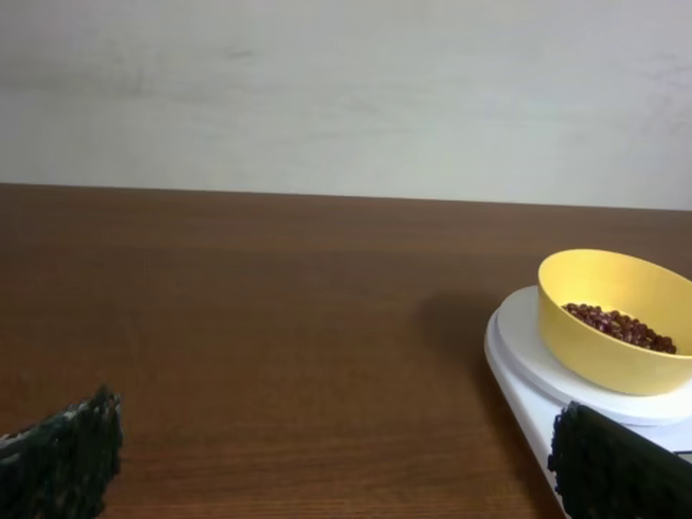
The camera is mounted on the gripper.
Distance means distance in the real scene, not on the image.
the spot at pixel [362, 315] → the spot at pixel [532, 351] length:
14 centimeters.
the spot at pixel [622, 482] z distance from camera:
8 centimeters.
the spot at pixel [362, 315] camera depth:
41 centimeters.
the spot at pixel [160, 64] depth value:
53 centimeters.
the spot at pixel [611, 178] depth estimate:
66 centimeters.
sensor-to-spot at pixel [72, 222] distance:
51 centimeters.
